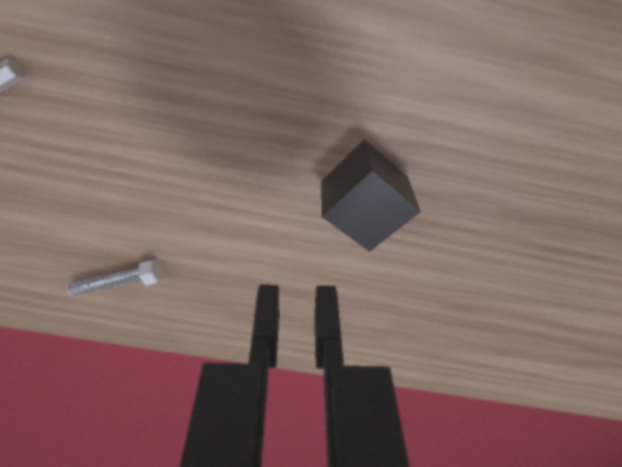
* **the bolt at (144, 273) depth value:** 21.3 cm.
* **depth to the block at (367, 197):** 16.4 cm.
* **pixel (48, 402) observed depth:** 181.7 cm.
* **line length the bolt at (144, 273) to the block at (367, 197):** 12.6 cm.
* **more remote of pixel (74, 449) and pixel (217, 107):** Pixel (74, 449).
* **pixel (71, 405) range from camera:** 182.8 cm.
